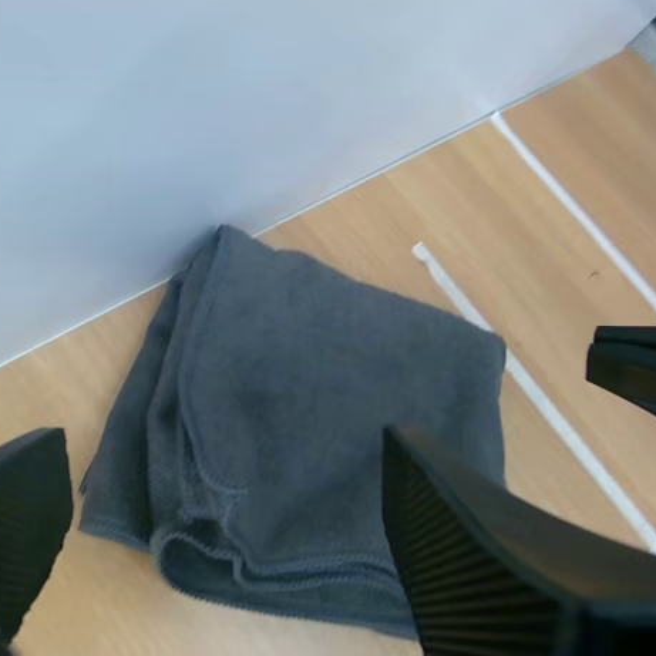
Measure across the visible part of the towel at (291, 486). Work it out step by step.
Actual span ≈ 18.2 cm
Edge pixels: (242, 607), (374, 288)
Span in pixels = √((374 − 242)² + (607 − 288)²) = 345 px
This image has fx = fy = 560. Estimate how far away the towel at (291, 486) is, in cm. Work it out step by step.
Depth = focal length × actual span / span in pixels = 560 × 18.2 / 345 = 29.5 cm
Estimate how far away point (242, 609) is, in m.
0.25
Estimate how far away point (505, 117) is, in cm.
46.8
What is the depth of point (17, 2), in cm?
10.8
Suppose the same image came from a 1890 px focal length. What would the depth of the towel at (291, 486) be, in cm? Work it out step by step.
Depth = focal length × actual span / span in pixels = 1890 × 18.2 / 345 = 99.7 cm
